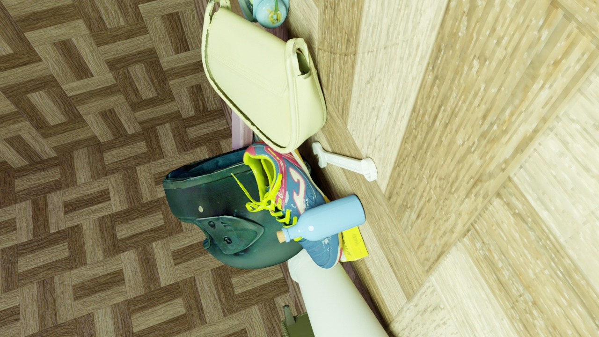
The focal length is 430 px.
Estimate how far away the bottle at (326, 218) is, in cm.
64.0
